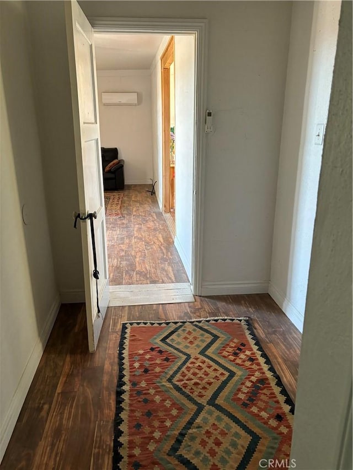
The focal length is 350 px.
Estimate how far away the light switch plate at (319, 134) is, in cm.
213.5
